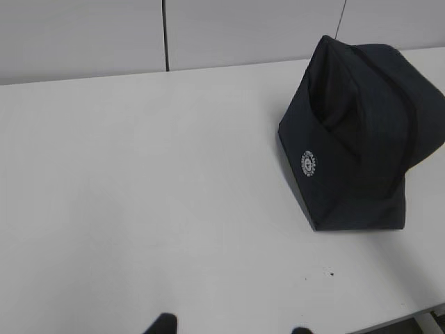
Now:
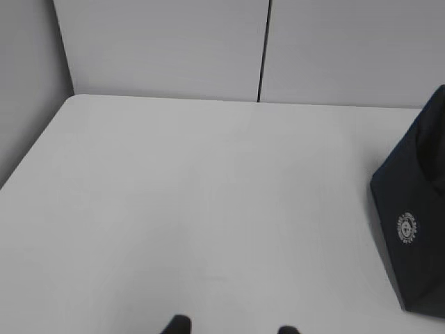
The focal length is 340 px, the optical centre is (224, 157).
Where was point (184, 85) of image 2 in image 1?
[88, 64]
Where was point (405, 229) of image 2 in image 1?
[307, 165]
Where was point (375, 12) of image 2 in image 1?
out of view
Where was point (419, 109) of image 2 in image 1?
[309, 59]
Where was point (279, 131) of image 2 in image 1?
[192, 97]
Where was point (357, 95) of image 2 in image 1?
[258, 53]
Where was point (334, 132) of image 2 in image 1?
[242, 90]
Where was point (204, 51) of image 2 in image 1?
[101, 26]
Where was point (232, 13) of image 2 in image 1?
out of view
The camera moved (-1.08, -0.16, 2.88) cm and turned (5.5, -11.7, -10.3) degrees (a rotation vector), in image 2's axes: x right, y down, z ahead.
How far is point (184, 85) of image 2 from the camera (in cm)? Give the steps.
Same point in image 1: (88, 64)
Lens distortion: small
Corrected for the turn = (88, 64) rotated by (-5.5, 11.7, 10.3) degrees = (179, 87)
Parallax in x = 179 - 184 = -5 px, too small to triangulate
Estimated depth ≈ 58.8 cm
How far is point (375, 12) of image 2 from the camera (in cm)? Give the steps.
Same point in image 1: out of view, so can't triangulate
Estimated depth ≈ 50.4 cm
